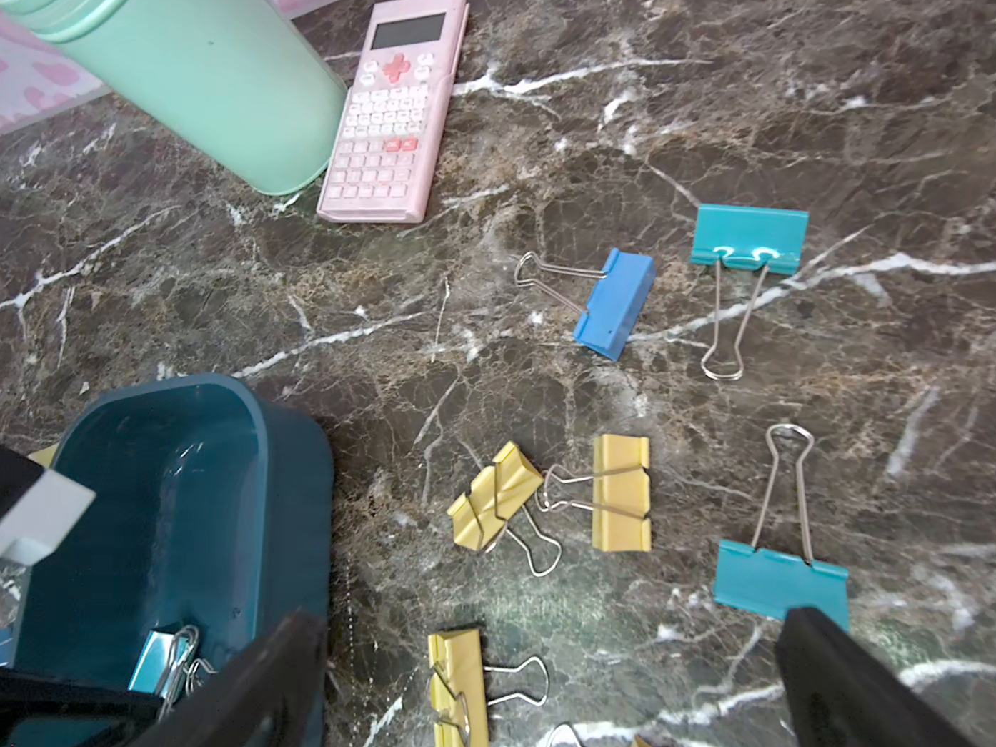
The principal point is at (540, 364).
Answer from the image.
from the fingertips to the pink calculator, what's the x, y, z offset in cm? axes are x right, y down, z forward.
(-10.9, -16.7, 22.3)
